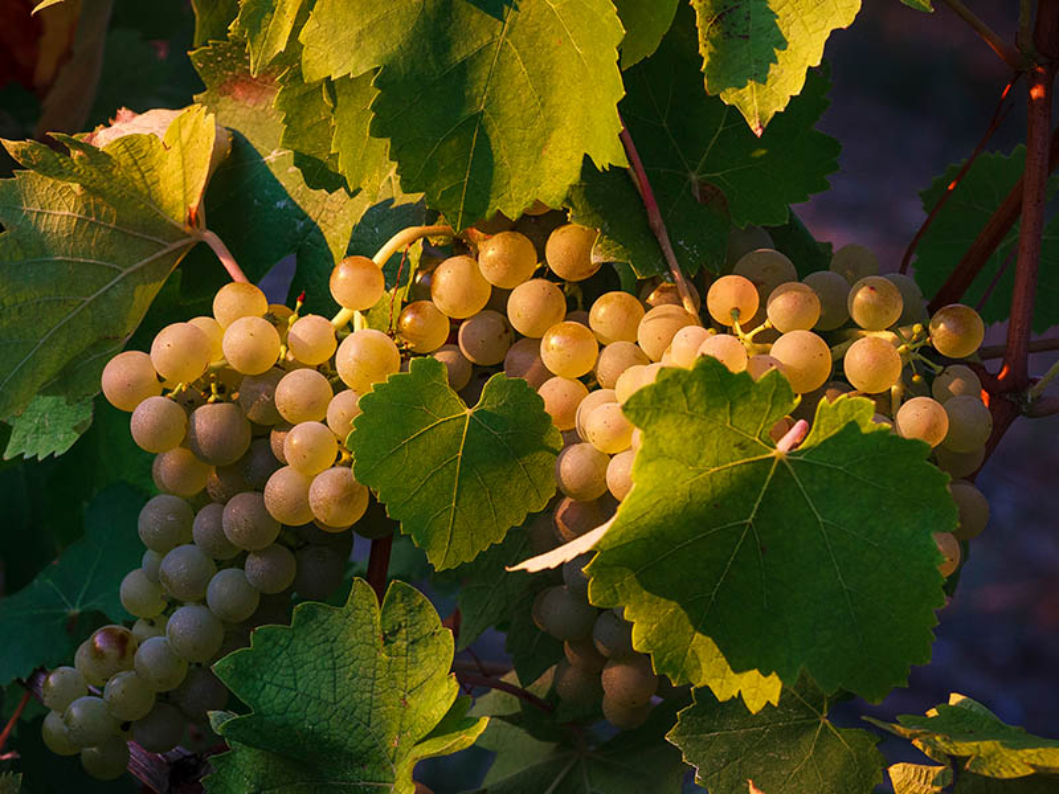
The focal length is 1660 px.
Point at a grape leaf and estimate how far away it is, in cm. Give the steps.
Pixel: (773, 535)
Endpoints: (633, 474), (937, 606)
Size in pixels = sqrt((937 - 633)^2 + (606 - 474)^2) = 331 px
True size: about 8.1 cm
Distance = focal length * true size / size in pixels = 1660 * 8.1 / 331 = 40.6 cm
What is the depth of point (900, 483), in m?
0.403
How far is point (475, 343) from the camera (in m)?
0.478
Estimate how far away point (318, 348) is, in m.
0.476
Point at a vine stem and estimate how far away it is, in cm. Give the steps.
Pixel: (655, 219)
Endpoints: (621, 123), (695, 316)
Size in pixels = sqrt((695 - 621)^2 + (316 - 123)^2) = 207 px
True size: about 5.8 cm
Distance = focal length * true size / size in pixels = 1660 * 5.8 / 207 = 46.5 cm
